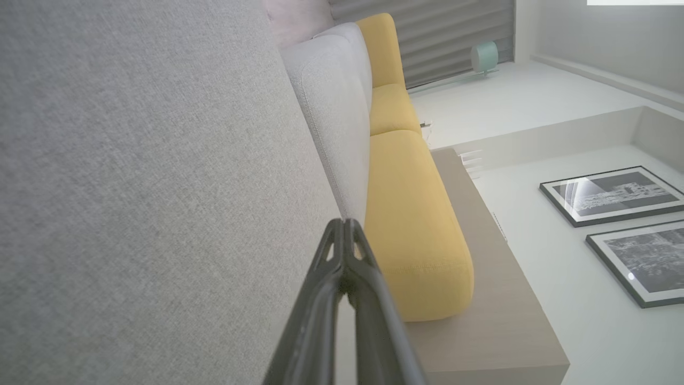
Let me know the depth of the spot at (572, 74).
2.406 meters
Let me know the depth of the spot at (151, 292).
0.138 meters
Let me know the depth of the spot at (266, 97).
0.291 meters
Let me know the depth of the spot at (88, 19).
0.125 meters
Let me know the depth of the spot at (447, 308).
0.866 meters
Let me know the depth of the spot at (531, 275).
1.268 meters
